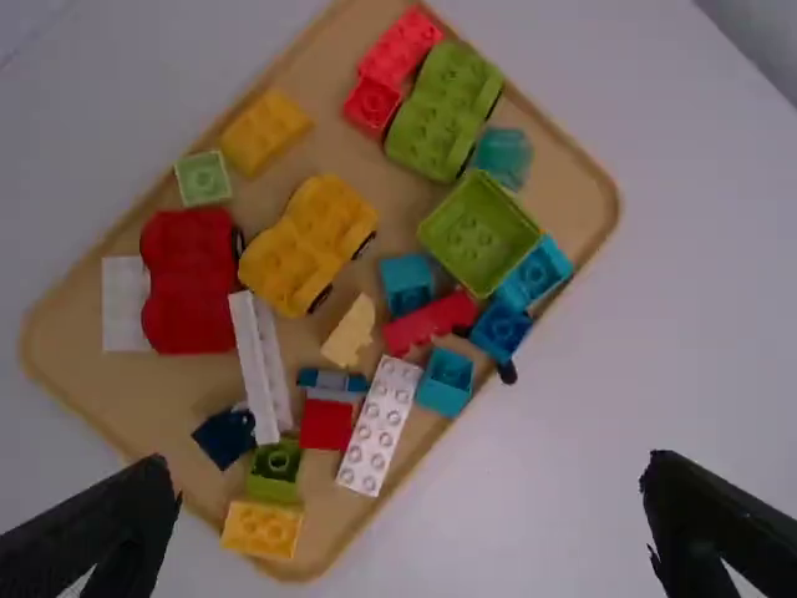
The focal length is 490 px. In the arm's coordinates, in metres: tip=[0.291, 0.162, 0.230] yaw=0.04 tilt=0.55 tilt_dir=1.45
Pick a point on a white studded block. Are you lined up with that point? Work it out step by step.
White studded block: at (389, 399)
Spot straight below the gripper: (375, 384)
Offset right in the picture ≈ 0.010 m
Offset up in the picture ≈ -0.010 m
Picture right, in the arm's axes = (cos(yaw), sin(yaw)) = (cos(0.04), sin(0.04)) = (0.999, 0.040)
Picture up, in the arm's axes = (-sin(yaw), cos(yaw)) = (-0.040, 0.999)
Move = offset right × picture right + offset up × picture up = 0.010 × (0.999, 0.040) + (-0.010) × (-0.040, 0.999) = (0.010, -0.010) m
New position = tip + move = (0.291, 0.162) + (0.010, -0.010) = (0.301, 0.152) m
Distance to move = √(0.010² + (-0.010)²) = 0.014 m
Lined up (within 0.02 m)? 0.014 < 0.02, so yes
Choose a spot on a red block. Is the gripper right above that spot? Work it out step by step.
Red block: at (328, 420)
Spot straight below the gripper: (375, 384)
Offset right in the picture ≈ -0.032 m
Offset up in the picture ≈ -0.023 m
Picture right, in the arm's axes = (cos(yaw), sin(yaw)) = (cos(0.04), sin(0.04)) = (0.999, 0.040)
Picture up, in the arm's axes = (-sin(yaw), cos(yaw)) = (-0.040, 0.999)
Move = offset right × picture right + offset up × picture up = -0.032 × (0.999, 0.040) + (-0.023) × (-0.040, 0.999) = (-0.031, -0.024) m
New position = tip + move = (0.291, 0.162) + (-0.031, -0.024) = (0.260, 0.138) m
Distance to move = √((-0.031)² + (-0.024)²) = 0.039 m
Lined up (within 0.02 m)? 0.039 ≥ 0.02, so no
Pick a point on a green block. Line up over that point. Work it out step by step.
Green block: at (203, 180)
Spot straight below the gripper: (375, 384)
Offset right in the picture ≈ -0.118 m
Offset up in the picture ≈ 0.140 m
Picture right, in the arm's axes = (cos(yaw), sin(yaw)) = (cos(0.04), sin(0.04)) = (0.999, 0.040)
Picture up, in the arm's axes = (-sin(yaw), cos(yaw)) = (-0.040, 0.999)
Move = offset right × picture right + offset up × picture up = -0.118 × (0.999, 0.040) + 0.140 × (-0.040, 0.999) = (-0.123, 0.135) m
New position = tip + move = (0.291, 0.162) + (-0.123, 0.135) = (0.168, 0.297) m
Distance to move = √((-0.123)² + 0.135²) = 0.183 m
Lined up before the move (within 0.02 m)? 0.183 ≥ 0.02, so no
